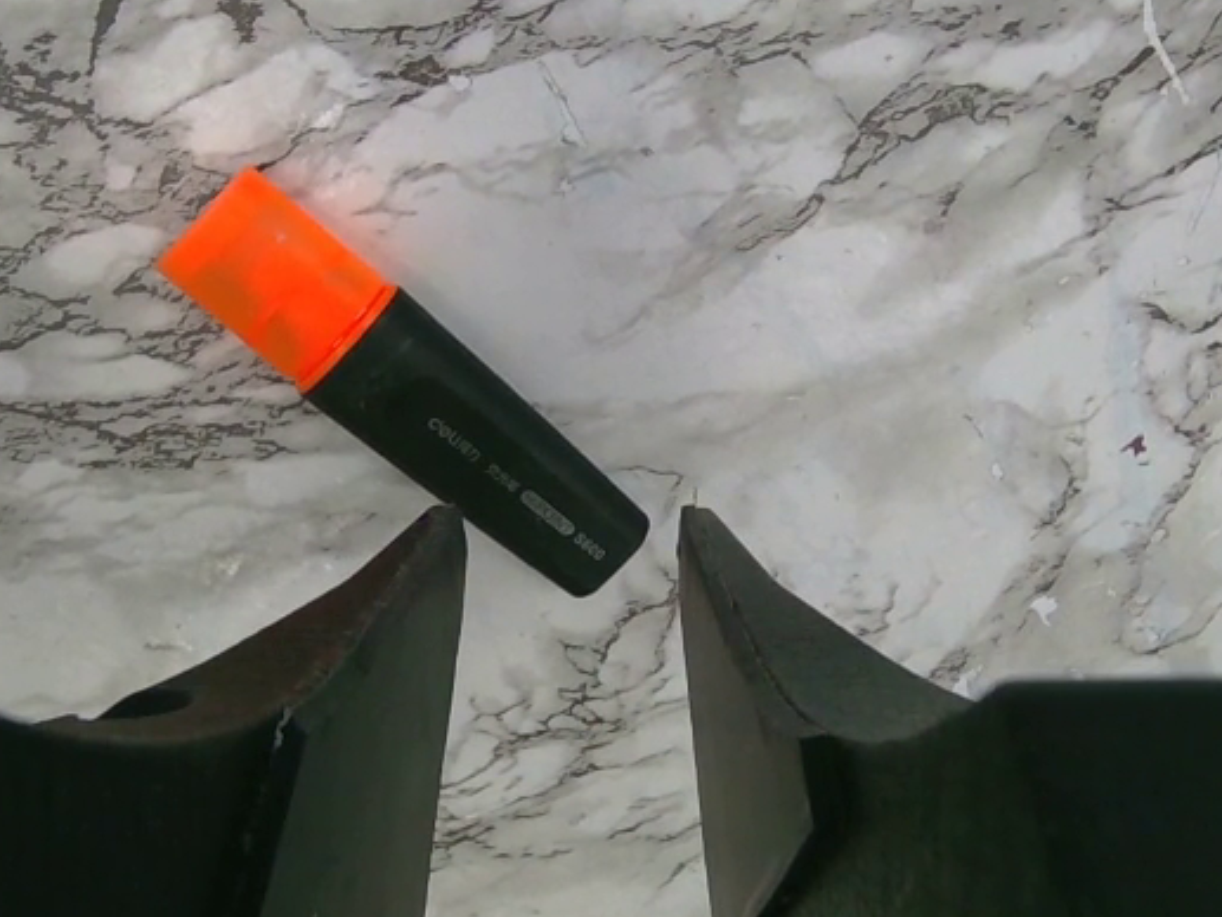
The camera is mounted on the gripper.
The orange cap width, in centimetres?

3.3

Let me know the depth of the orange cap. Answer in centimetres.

16.1

